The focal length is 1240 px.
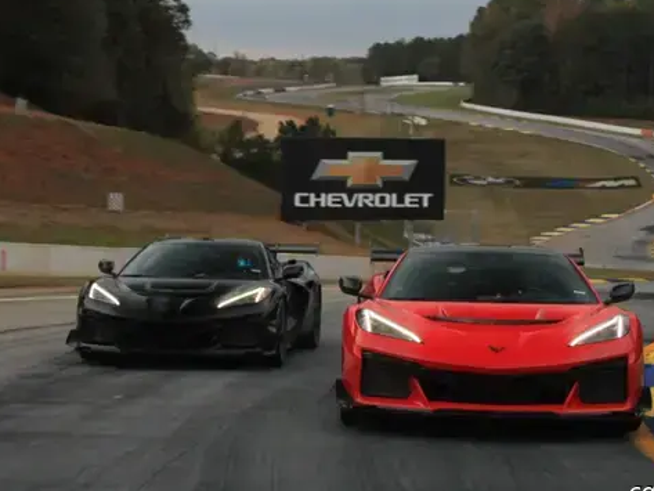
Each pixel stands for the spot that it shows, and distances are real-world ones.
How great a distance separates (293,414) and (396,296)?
1169mm

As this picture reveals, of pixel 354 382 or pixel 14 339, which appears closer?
pixel 354 382

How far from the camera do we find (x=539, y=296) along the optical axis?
9.07 metres

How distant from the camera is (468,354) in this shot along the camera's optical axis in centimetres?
776

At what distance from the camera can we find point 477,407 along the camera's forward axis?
773cm

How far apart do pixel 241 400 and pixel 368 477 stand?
3.18m

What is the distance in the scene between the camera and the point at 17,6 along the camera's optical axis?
72446mm

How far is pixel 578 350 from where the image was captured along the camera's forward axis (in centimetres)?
782

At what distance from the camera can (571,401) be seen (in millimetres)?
7710

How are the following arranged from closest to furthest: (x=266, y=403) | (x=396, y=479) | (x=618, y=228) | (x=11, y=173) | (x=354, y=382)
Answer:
(x=396, y=479) < (x=354, y=382) < (x=266, y=403) < (x=11, y=173) < (x=618, y=228)

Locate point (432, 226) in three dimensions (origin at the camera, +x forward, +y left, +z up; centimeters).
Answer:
(6166, -522, 96)

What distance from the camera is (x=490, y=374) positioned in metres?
7.69

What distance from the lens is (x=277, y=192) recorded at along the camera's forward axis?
218 ft

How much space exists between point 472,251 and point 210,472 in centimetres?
352

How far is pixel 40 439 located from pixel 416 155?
146 feet

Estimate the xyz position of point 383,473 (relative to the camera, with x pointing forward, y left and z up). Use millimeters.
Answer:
(6937, -316, -1272)

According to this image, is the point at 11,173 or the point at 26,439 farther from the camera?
the point at 11,173

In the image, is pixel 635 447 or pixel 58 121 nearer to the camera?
pixel 635 447

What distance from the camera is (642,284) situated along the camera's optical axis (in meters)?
38.1

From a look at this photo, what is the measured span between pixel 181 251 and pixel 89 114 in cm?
6439

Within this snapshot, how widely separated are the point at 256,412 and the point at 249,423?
20.9 inches

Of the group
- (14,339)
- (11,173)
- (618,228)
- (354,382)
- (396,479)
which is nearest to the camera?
(396,479)

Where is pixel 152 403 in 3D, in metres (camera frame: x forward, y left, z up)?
(9.66, 1.35, -1.22)
